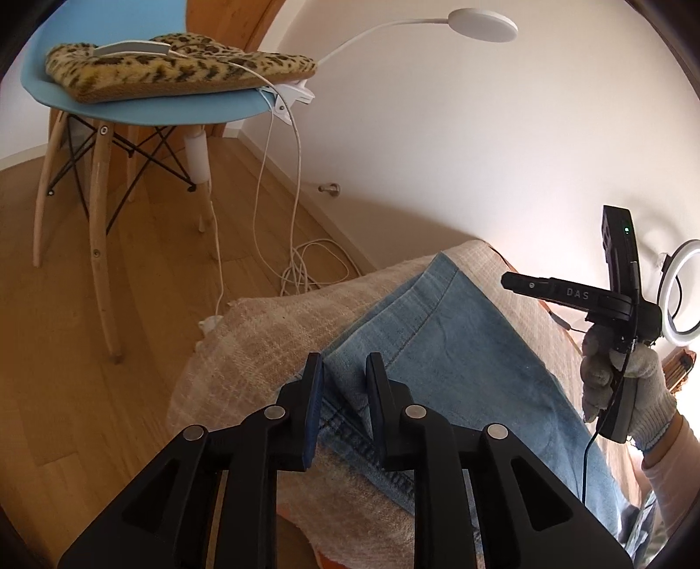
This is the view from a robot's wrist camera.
Q1. Along the viewing direction, how far away is the spot at (x=369, y=159)? Tell me briefly.
A1. Close to 81.5 centimetres.

Q2. Checking: how far is the spot at (x=238, y=350) from the spot at (x=172, y=382)? Tell me briefly.
A2. Straight line: 38.5 centimetres.

Q3. At what distance from the camera does the spot at (x=172, y=382) appear? Tell me briefly.
A3. Close to 39.3 centimetres.

Q4. How far is the spot at (x=205, y=206) from where the picture was taken? Tell me briefly.
A4. I'd estimate 51.9 centimetres.

Q5. From the camera's point of view, is the spot at (x=234, y=264) more than 34 centimetres away? (yes/no)
A5. yes

Q6. Give me the depth of the spot at (x=269, y=182). Tell me briefly.
A6. The depth is 104.8 centimetres.

